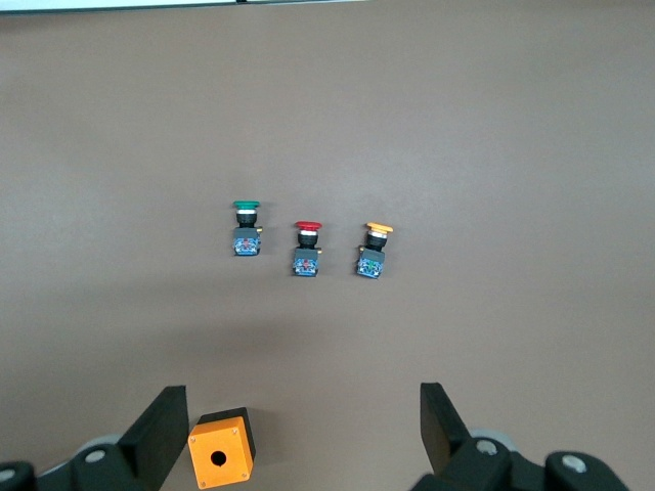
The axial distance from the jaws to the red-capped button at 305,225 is 16.1 inches.
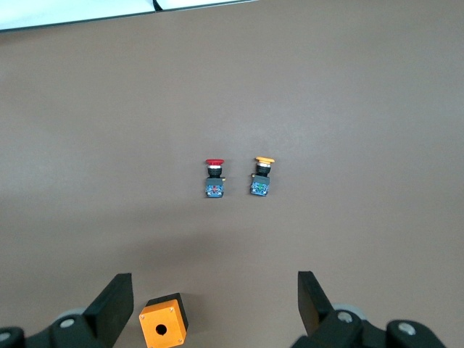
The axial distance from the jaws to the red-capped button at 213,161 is 16.3 inches.
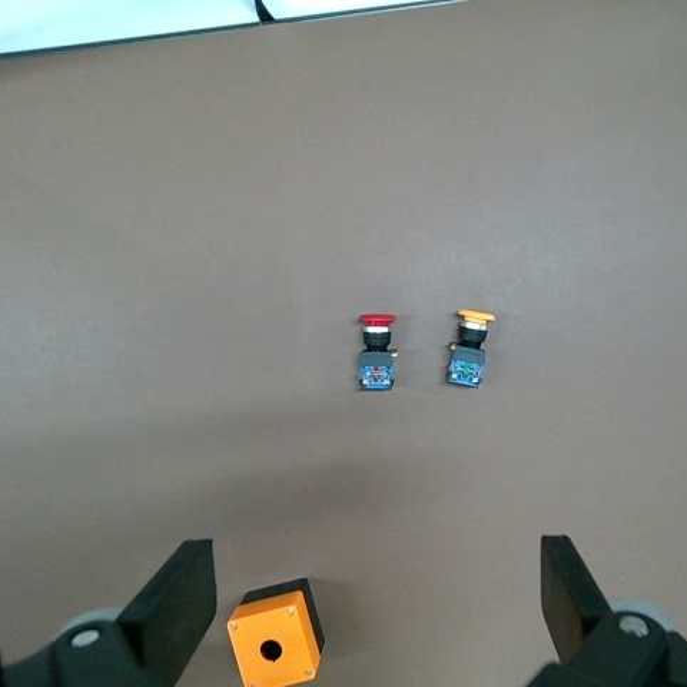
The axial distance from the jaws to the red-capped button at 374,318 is 16.4 inches.
